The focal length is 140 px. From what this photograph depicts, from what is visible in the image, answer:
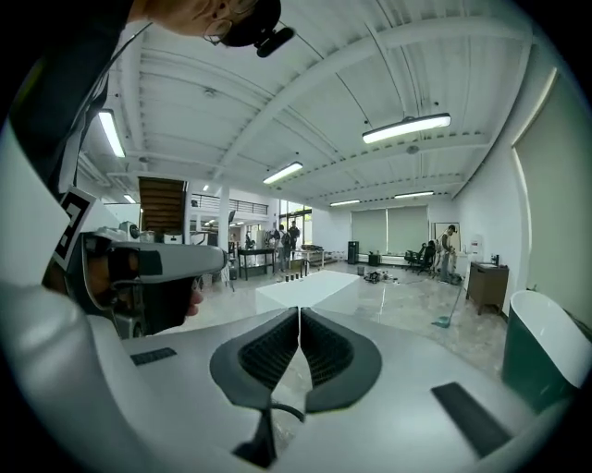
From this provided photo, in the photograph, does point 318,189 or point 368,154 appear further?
point 318,189

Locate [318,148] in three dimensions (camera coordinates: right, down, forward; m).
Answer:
(0.386, -1.764, 2.412)

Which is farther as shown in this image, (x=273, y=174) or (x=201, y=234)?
(x=201, y=234)

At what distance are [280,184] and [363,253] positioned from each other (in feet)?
14.39

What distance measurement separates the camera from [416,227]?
4.19 metres

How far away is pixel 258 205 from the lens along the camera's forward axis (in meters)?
5.24

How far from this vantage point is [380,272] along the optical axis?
428.1 cm

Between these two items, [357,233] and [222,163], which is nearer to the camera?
[222,163]

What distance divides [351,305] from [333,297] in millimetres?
692

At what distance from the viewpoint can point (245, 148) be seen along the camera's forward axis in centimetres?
236.0

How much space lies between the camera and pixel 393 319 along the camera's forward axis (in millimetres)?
1698

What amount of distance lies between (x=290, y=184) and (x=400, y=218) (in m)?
4.17

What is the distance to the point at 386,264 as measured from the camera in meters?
5.25

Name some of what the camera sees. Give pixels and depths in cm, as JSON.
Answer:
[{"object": "hall", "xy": [284, 235], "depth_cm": 481.4}]

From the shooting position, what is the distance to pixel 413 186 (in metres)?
3.27

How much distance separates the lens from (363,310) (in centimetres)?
206.0

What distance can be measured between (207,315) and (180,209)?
3861 mm

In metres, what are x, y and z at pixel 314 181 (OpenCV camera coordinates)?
(0.495, -1.762, 4.060)
